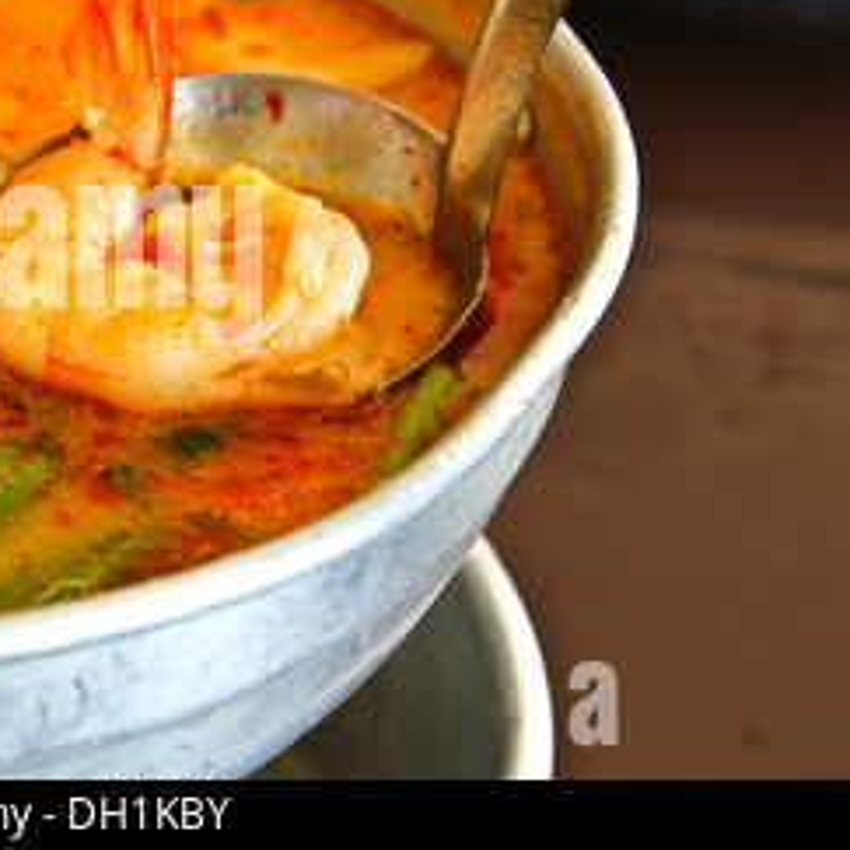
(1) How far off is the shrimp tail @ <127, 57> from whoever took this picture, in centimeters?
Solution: The camera is 39.4 cm from the shrimp tail @ <127, 57>.
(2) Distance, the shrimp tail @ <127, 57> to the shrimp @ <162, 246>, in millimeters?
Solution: Around 29 mm.
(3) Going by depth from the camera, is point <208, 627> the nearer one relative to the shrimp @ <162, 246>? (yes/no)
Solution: Yes
